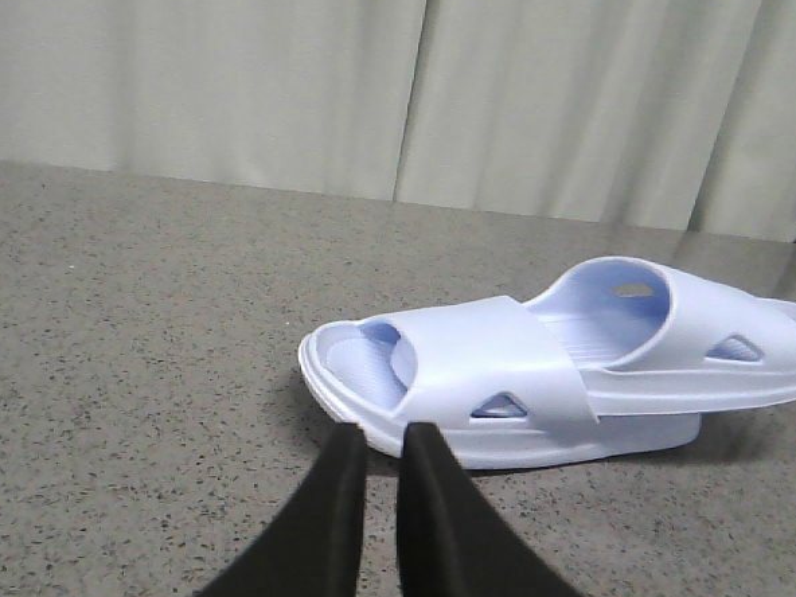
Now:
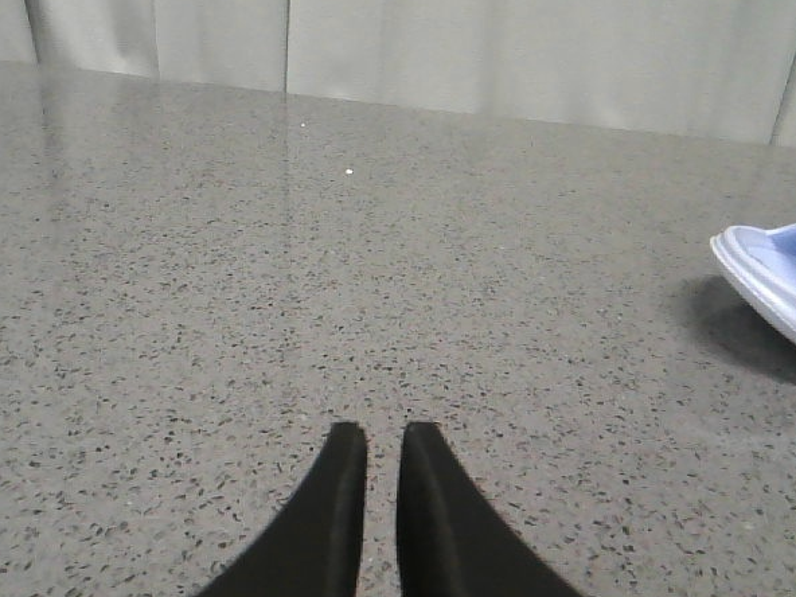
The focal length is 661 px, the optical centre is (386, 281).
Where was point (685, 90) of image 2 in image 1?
[317, 153]
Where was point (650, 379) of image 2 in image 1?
[238, 501]
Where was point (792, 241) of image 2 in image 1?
[375, 329]
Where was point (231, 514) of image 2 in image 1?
out of view
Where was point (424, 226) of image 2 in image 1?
[18, 335]
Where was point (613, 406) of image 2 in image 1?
[195, 546]
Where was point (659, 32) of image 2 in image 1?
[288, 99]
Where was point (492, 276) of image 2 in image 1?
[91, 395]
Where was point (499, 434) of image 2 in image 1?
out of view
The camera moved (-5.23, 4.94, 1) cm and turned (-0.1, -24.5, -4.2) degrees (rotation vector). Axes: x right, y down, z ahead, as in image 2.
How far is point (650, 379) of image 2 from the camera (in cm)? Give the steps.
Match in image 1: (238, 501)
Lens distortion: small
Corrected for the turn = (238, 501) rotated by (0.1, 24.5, 4.2) degrees = (509, 497)
Shift in x = 509 - 650 = -141 px
Pixels from centre = 509 - 386 = 123 px
Depth = (focal length × move right - pixels from centre × move ahead) / shift = (661 × (-5.23) - 123 × 1) / (-141) = (-3457.03 - 123) / (-141) = -3580.03 / (-141) = 25.4 cm
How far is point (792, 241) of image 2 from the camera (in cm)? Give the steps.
Match in image 1: (375, 329)
Lens distortion: small
Corrected for the turn = (375, 329) rotated by (0.1, 24.5, 4.2) degrees = (670, 342)
Shift in x = 670 - 792 = -122 px
Pixels from centre = 670 - 386 = 284 px
Depth = (focal length × move right - pixels from centre × move ahead) / shift = (661 × (-5.23) - 284 × 1) / (-122) = (-3457.03 - 284) / (-122) = -3741.03 / (-122) = 30.7 cm
